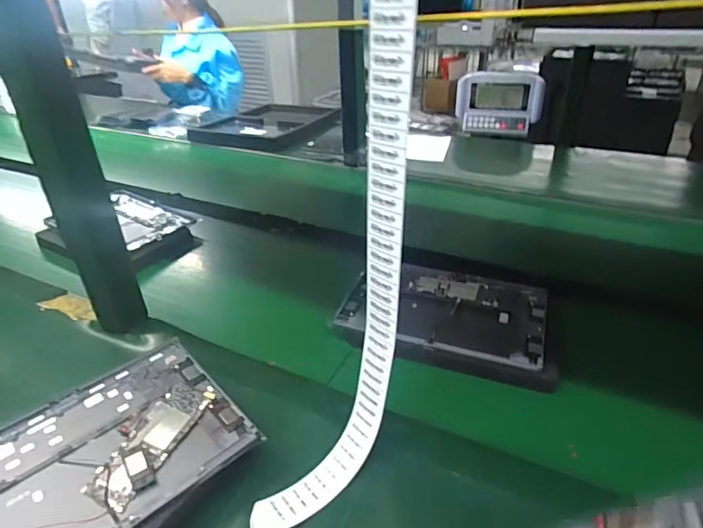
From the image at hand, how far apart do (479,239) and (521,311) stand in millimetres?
682

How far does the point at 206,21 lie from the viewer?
1.794m

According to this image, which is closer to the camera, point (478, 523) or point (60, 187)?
point (478, 523)

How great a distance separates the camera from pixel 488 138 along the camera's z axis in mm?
1511

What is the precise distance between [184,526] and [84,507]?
0.081 meters

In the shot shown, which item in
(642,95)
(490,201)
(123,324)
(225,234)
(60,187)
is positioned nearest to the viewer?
(60,187)

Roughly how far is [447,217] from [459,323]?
763 mm

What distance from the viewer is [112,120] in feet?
5.112

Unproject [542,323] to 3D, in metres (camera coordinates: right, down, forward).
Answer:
(0.240, 0.075, 0.583)

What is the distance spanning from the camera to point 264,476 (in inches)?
17.36

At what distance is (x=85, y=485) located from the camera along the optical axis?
1.266 ft

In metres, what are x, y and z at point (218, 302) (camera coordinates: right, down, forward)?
(-0.254, 0.073, 0.890)

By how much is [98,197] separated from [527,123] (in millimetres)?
1269

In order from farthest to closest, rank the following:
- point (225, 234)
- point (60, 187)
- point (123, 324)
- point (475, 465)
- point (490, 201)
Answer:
point (490, 201) > point (225, 234) > point (123, 324) > point (60, 187) > point (475, 465)

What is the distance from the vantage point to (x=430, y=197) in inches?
52.73

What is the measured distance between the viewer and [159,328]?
0.620 meters

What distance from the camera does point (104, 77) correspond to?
2.436 meters

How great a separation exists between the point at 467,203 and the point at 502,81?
45.6 cm

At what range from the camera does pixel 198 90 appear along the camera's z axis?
1.797 metres

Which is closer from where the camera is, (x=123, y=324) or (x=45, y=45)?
(x=45, y=45)

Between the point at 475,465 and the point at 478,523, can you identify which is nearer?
the point at 478,523

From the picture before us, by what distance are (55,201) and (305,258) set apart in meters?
0.442

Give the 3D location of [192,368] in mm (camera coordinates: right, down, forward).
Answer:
(-169, 111, 495)
